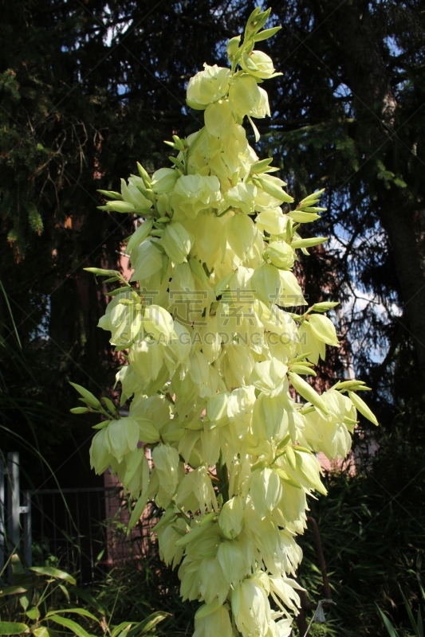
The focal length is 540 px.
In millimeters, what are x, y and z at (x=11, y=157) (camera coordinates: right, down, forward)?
(-892, -717, 2383)

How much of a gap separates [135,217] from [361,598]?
2217 millimetres

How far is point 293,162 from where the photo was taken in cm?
270

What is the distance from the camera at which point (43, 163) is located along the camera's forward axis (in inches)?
98.7

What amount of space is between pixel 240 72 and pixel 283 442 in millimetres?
602

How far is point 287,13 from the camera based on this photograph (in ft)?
11.6

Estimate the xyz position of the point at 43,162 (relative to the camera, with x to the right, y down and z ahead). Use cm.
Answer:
(-79, -73, 251)

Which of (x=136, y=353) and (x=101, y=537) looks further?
(x=101, y=537)

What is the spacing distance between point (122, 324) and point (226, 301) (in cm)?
17

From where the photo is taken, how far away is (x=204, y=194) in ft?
2.75

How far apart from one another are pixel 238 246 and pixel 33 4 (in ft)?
9.29

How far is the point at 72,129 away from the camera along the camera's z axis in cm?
269

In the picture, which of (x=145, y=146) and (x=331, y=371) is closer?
(x=145, y=146)

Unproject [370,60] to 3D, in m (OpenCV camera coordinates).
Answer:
(0.94, -1.54, 3.20)

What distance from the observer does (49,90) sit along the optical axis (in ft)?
8.56

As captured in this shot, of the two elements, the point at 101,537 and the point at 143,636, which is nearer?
the point at 143,636

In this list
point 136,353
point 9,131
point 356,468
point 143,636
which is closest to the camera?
point 136,353

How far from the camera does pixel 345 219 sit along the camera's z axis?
372 centimetres

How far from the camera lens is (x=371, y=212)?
358cm

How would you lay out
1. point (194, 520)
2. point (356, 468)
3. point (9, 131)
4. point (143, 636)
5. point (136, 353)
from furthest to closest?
point (356, 468), point (9, 131), point (143, 636), point (194, 520), point (136, 353)

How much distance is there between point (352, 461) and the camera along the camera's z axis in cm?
356

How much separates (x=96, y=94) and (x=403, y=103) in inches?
66.2

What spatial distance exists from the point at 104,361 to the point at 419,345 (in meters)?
1.82
